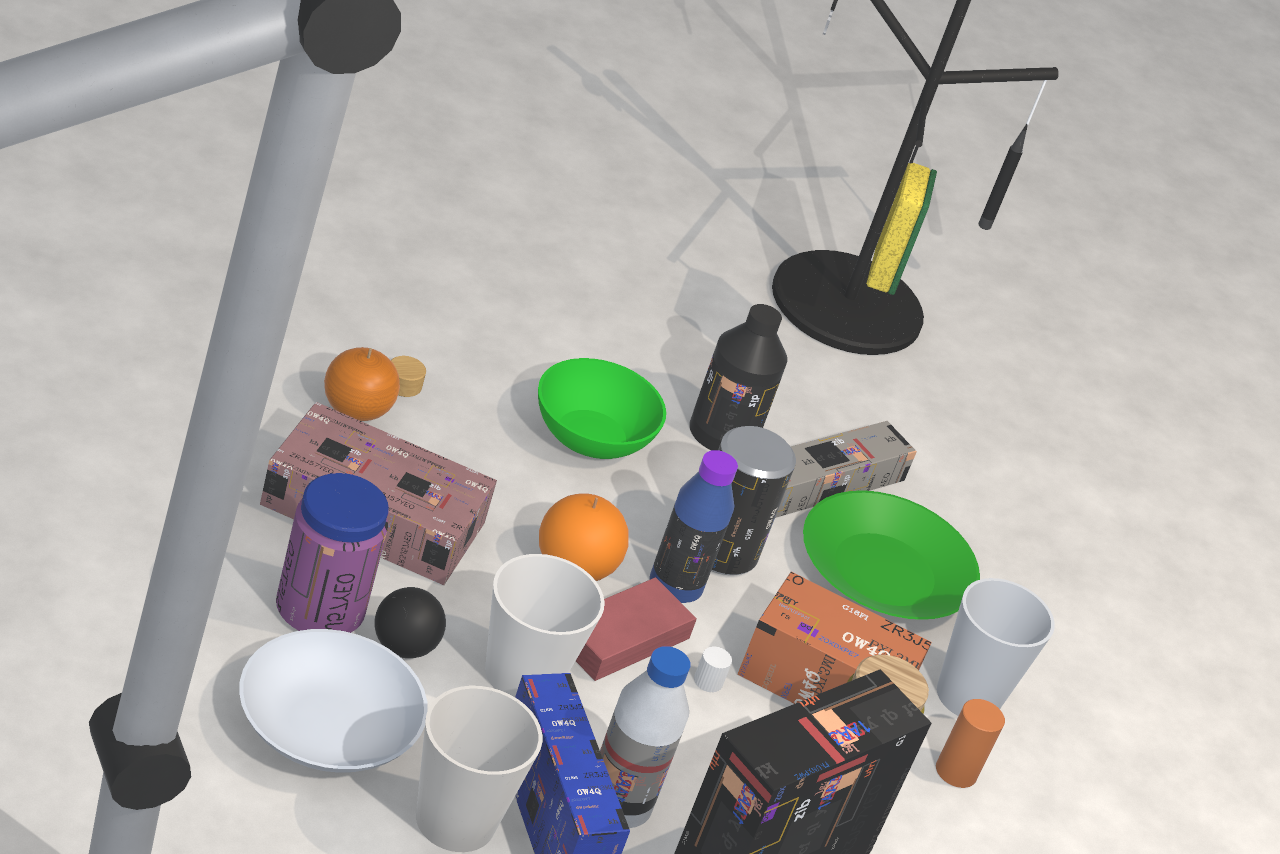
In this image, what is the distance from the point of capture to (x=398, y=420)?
225.6 cm

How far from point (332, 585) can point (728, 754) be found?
377 mm

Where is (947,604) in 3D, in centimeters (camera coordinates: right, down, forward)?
(27.0, 15.6, 223.0)

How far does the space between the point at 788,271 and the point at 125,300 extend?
2.212 ft

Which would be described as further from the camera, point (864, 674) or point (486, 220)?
point (486, 220)

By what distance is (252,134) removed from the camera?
8.318 feet

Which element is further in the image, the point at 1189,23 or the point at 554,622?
the point at 1189,23

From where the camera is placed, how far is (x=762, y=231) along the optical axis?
2.635 m

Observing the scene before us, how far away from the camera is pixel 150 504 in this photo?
2.095 meters

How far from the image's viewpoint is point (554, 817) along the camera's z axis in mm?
1872

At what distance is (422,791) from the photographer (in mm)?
1876

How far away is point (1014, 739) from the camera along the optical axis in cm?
214.3

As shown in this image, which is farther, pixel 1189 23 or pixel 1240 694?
pixel 1189 23

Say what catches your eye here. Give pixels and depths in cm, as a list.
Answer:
- bottle [696,528]: 211.5 cm

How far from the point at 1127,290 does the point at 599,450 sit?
0.757 metres

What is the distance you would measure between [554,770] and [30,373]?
62.9 cm

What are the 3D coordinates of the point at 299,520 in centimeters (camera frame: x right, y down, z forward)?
(-26.4, 7.3, 197.3)

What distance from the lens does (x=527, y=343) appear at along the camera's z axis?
7.838 feet
